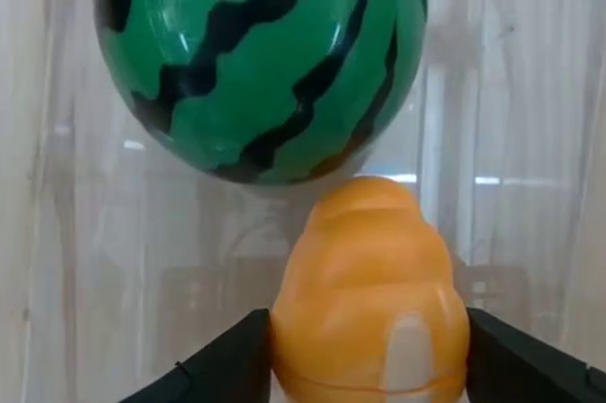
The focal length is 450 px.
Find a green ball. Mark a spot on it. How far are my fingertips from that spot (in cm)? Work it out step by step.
Where the fingertips would meet: pixel (366, 326), depth ≈ 10.9 cm
Green ball: pixel (262, 82), depth ≈ 7.1 cm
Ahead = object depth − fingertip depth = 7.1 − 10.9 = -3.8 cm
Right of the fingertips ≈ -2.0 cm
Down from the fingertips ≈ -4.5 cm
Total distance = √(ahead² + right² + down²) = √((-3.8)² + (-2.0)² + (-4.5)²) = 6.2 cm
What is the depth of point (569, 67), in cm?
12.0
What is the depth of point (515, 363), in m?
0.08
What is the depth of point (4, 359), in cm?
12.5
